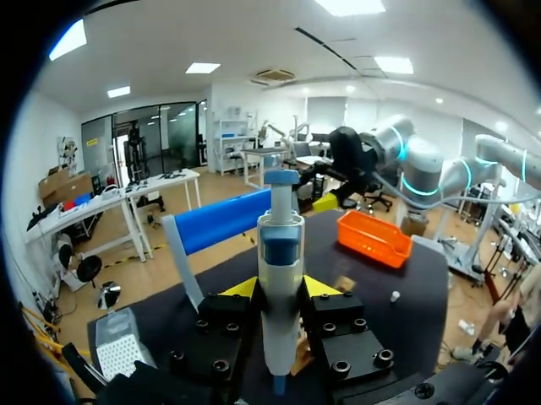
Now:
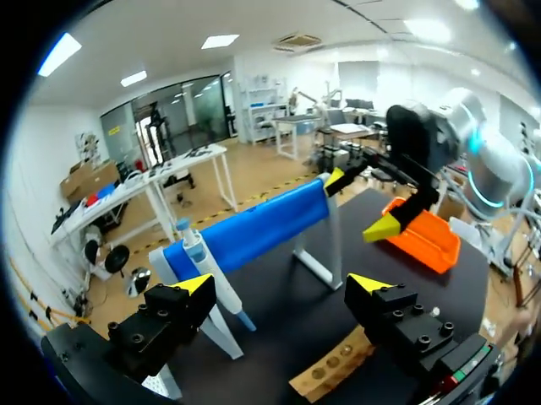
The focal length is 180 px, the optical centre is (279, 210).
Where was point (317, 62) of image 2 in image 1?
[289, 97]
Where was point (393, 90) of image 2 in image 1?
[358, 124]
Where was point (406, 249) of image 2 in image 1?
[361, 250]
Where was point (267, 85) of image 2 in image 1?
[239, 117]
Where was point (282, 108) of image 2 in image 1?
[252, 140]
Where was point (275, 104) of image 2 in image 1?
[245, 136]
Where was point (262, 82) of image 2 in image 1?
[235, 113]
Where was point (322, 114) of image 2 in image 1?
[289, 147]
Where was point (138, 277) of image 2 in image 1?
[108, 290]
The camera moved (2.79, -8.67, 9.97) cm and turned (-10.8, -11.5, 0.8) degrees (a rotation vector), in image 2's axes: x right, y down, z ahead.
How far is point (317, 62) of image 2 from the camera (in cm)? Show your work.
In image 1: (289, 97)
Lens distortion: too large to triangulate
Depth ≈ 419.1 cm
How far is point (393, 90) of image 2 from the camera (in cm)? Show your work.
In image 1: (358, 124)
Lens distortion: too large to triangulate
Depth ≈ 340.7 cm
